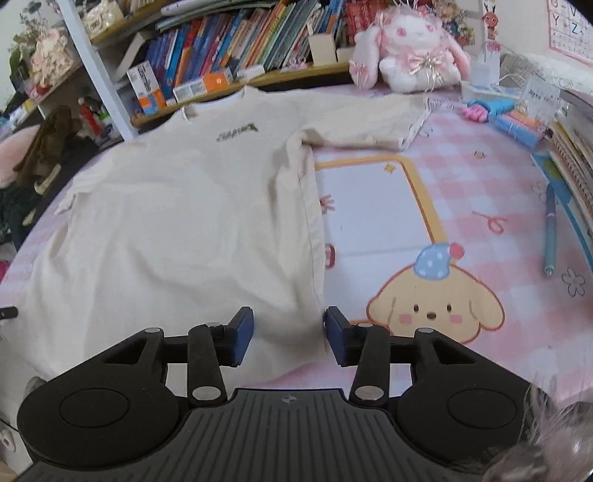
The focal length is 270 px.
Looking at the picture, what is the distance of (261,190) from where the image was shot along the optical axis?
301mm

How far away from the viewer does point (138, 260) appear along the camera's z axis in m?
0.277

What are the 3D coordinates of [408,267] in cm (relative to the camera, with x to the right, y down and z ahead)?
(9.3, 1.7, 19.7)

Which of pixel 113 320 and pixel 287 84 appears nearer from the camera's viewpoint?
pixel 113 320

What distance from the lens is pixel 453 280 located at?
17.8 centimetres

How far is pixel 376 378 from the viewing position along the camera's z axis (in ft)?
0.199

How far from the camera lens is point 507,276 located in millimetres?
164

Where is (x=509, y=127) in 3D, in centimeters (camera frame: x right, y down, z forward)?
(31.8, -16.9, 26.9)

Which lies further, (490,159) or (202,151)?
(202,151)

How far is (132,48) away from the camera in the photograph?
0.490 meters

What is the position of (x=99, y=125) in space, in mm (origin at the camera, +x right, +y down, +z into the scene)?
(-595, -381, 666)

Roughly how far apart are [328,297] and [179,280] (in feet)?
0.450

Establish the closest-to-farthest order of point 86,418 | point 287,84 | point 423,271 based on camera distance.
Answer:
point 86,418 < point 423,271 < point 287,84

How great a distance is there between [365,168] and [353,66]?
1.012ft

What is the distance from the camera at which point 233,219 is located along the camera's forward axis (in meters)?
0.277

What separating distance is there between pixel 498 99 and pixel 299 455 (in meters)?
0.530

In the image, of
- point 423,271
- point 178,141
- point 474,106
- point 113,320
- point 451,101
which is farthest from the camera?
point 178,141

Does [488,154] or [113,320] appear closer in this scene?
[113,320]

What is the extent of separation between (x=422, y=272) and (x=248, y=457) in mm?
188

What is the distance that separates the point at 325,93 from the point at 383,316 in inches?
18.25

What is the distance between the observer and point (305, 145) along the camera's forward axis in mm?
340

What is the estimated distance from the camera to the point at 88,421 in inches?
1.47

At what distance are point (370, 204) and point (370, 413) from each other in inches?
8.81
